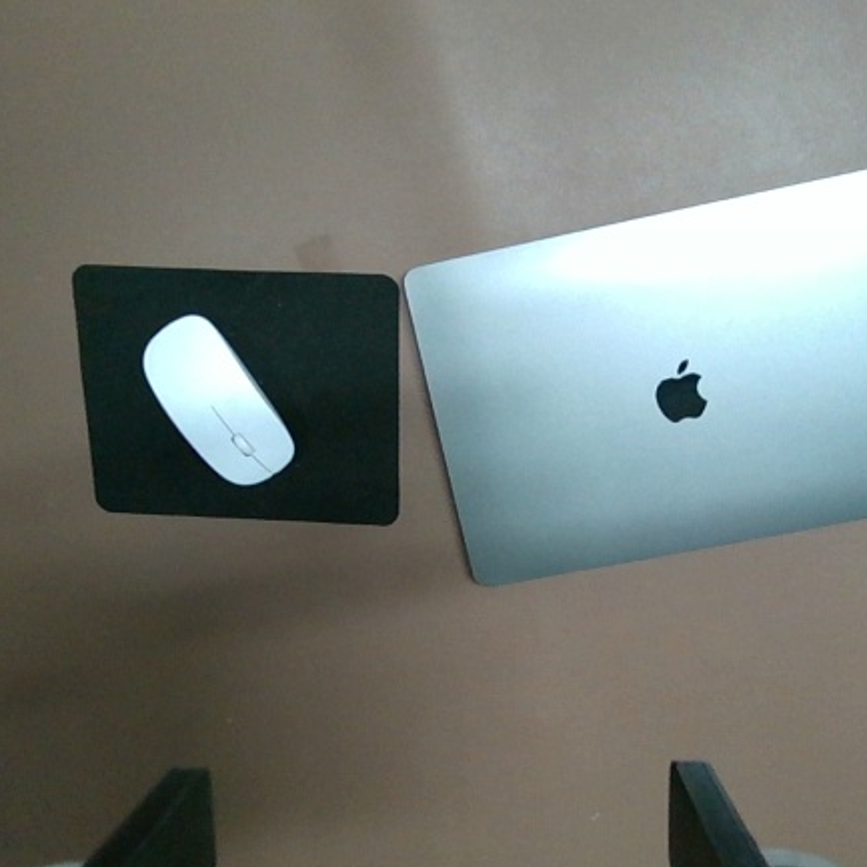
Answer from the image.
Distance between end-effector fingertips and the silver-grey laptop located at (691,379)? Measure in m. Answer in JSON.
=> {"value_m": 0.367}
